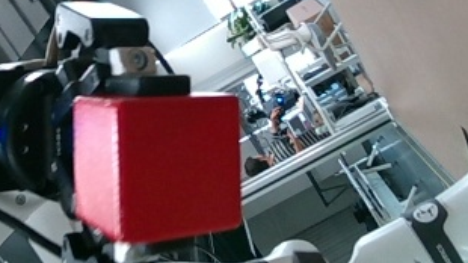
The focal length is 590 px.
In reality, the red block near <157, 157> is 7 centimeters wide.
